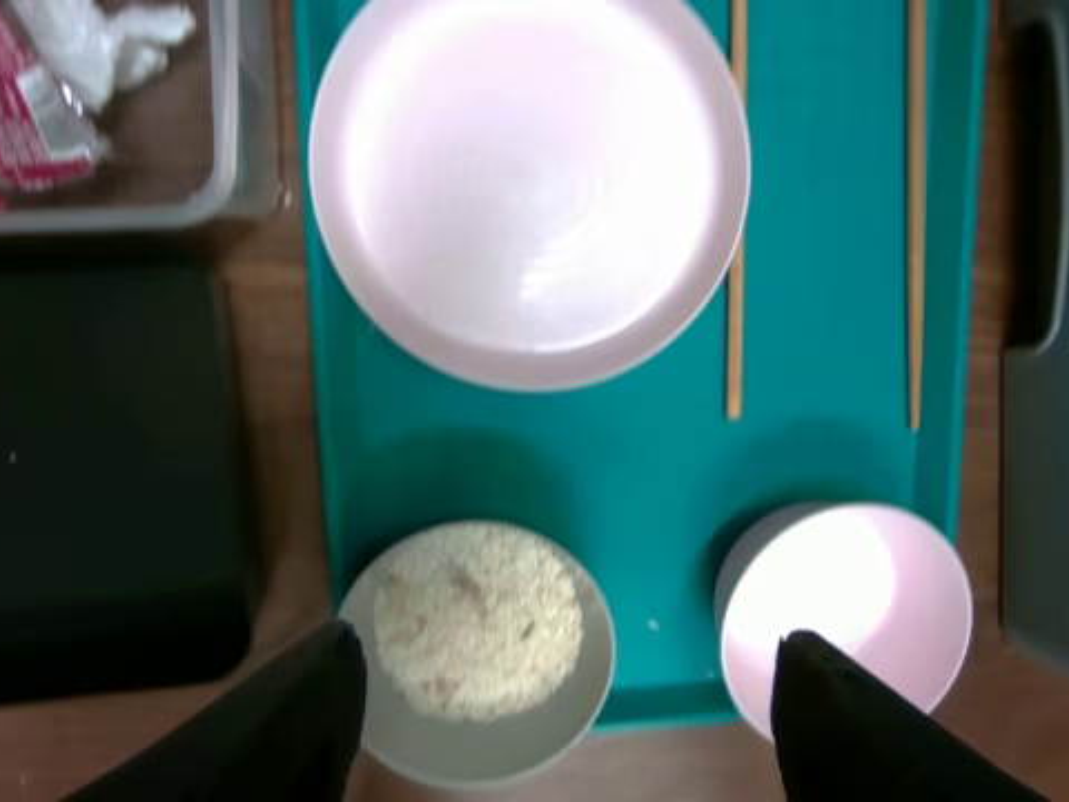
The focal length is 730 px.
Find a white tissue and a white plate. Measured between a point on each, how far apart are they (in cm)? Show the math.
White tissue: at (103, 52), depth ≈ 26.9 cm
White plate: at (528, 148), depth ≈ 31.9 cm
Gap in the image plane ≈ 15.8 cm
Depth gap = 31.9 - 26.9 = 5.0 cm
Total distance = √(gap in the image plane² + depth gap²) = √(15.8² + 5.0²) = 16.6 cm
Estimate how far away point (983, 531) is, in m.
0.380
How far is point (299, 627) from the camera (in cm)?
34.3
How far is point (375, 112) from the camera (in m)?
0.300
